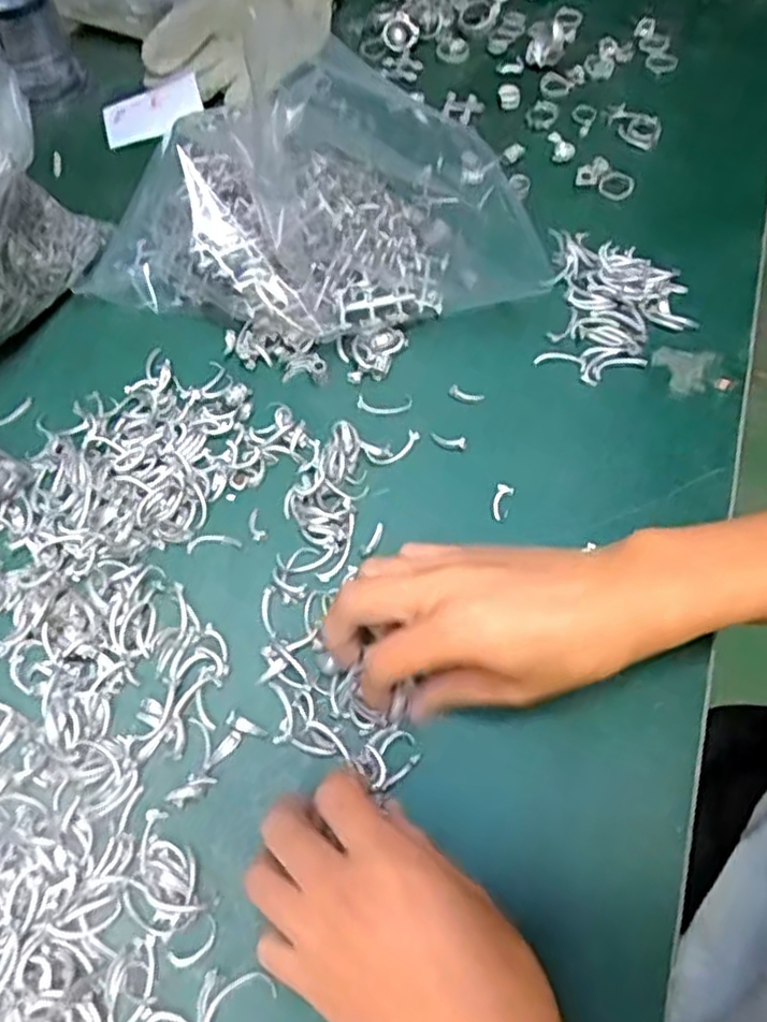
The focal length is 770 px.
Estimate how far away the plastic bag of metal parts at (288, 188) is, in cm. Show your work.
Opposite edges: (78, 291), (516, 194)
Real size ≈ 26.8 cm
Apparent size = sqrt((516 - 78)^2 + (291 - 194)^2) = 449 px
Depth = focal length * real size / apparent size = 770 * 26.8 / 449 = 46.0 cm
